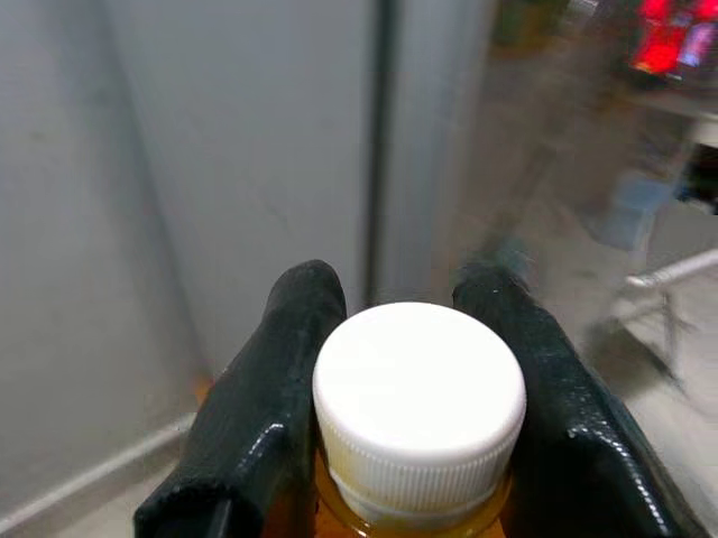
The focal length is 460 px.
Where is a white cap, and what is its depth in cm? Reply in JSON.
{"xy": [419, 395], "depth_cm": 5.8}
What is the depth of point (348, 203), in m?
0.238
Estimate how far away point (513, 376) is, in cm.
6.1
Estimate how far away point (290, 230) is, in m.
0.314
